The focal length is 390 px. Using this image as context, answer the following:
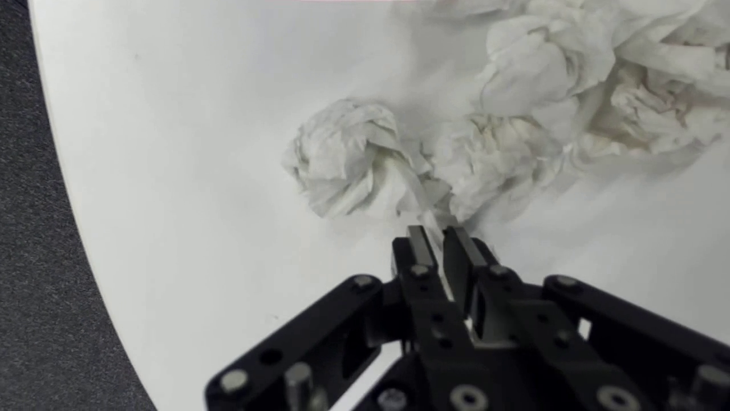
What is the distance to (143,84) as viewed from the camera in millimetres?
152

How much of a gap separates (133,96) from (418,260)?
12.8 cm

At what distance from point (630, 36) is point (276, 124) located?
128mm

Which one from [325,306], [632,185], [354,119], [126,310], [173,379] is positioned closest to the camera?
[325,306]

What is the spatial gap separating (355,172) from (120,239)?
0.399 feet

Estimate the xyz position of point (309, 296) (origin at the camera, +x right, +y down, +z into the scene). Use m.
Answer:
(-0.026, 0.047, 0.202)

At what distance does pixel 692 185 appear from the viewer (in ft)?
0.599

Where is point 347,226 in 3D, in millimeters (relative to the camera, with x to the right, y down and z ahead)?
(-5, 10, 185)

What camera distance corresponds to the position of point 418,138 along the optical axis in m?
0.151

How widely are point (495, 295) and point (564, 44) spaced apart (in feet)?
0.278

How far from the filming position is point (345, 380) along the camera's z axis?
4.22 inches

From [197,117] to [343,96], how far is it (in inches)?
2.36

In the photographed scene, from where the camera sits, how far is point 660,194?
7.24 inches

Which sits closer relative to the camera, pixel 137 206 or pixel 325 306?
pixel 325 306

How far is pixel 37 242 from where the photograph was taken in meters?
1.007

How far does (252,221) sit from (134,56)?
0.262 ft

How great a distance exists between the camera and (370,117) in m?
0.136

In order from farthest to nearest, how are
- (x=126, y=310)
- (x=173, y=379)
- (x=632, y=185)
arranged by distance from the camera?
(x=173, y=379)
(x=126, y=310)
(x=632, y=185)

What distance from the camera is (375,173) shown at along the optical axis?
0.147m

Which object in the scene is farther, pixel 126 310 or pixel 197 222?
pixel 126 310

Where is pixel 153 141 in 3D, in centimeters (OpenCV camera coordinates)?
(-8.6, -2.6, 16.2)

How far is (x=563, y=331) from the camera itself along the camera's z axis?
0.090 meters
